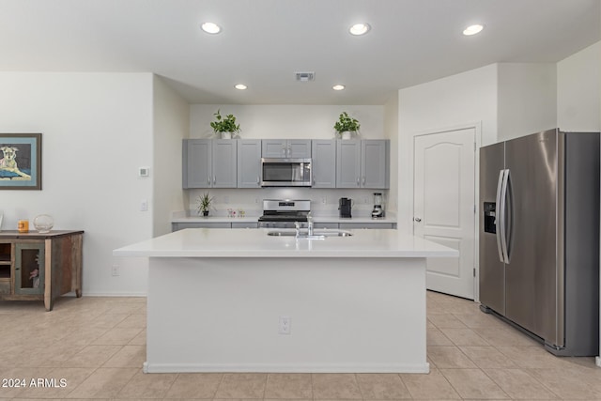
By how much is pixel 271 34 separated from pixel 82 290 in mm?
3453

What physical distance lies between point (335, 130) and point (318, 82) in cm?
111

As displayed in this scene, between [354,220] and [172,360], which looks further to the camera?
[354,220]

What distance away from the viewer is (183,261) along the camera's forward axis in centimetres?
221

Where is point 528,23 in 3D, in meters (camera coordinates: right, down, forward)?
(1.85, -1.43, 2.76)

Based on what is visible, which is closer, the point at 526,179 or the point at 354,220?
the point at 526,179

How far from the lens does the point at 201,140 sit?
15.8 feet

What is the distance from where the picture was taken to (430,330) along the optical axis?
2.94 m

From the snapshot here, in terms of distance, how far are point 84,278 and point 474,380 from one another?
3.98m

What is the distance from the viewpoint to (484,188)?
11.0ft

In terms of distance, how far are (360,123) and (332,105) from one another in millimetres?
494

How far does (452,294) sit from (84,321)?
3.82 meters

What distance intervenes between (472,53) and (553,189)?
5.35ft

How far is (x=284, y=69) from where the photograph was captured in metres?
3.75

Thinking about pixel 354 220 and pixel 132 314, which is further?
pixel 354 220

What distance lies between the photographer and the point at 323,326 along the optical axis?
2219 mm

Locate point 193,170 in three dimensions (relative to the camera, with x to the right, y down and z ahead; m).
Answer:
(-1.51, -0.43, 4.84)

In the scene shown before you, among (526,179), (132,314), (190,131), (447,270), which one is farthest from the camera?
(190,131)

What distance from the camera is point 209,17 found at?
105 inches

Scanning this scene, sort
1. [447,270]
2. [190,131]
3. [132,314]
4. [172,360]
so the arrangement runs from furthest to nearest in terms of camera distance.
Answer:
[190,131] > [447,270] > [132,314] > [172,360]

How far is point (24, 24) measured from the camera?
9.17ft

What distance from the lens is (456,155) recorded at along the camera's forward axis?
389 cm

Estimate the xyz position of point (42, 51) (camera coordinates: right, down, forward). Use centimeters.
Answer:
(-250, -145, 330)
